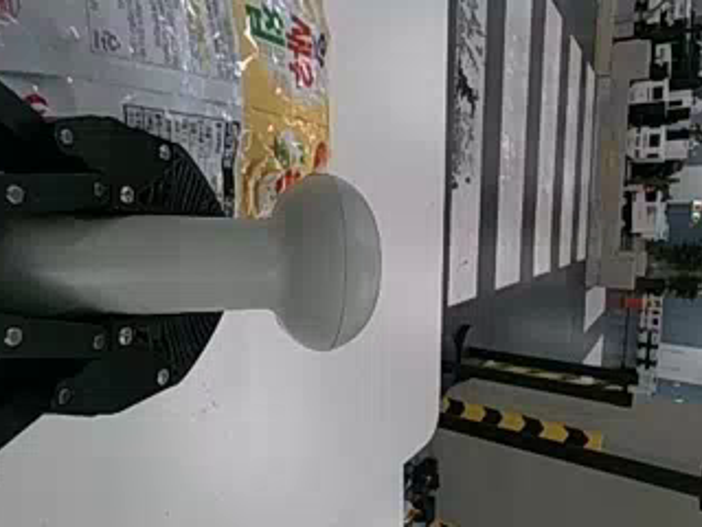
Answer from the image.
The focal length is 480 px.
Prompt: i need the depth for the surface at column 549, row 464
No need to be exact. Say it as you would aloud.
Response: seven feet

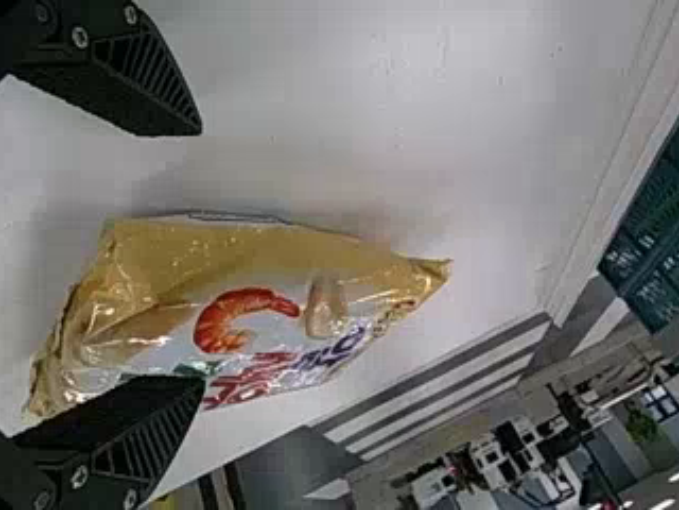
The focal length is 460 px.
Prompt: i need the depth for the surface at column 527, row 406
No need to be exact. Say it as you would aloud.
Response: twenty feet

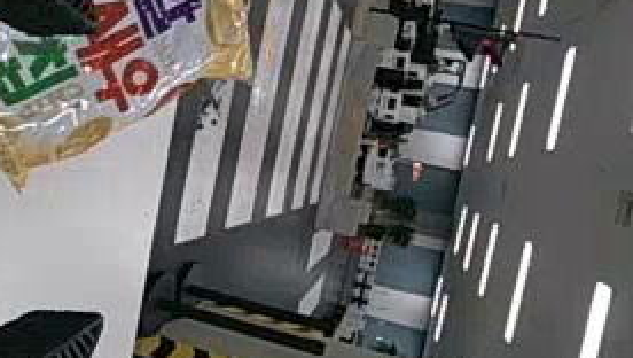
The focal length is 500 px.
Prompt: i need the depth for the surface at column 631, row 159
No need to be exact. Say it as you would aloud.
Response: thirteen feet

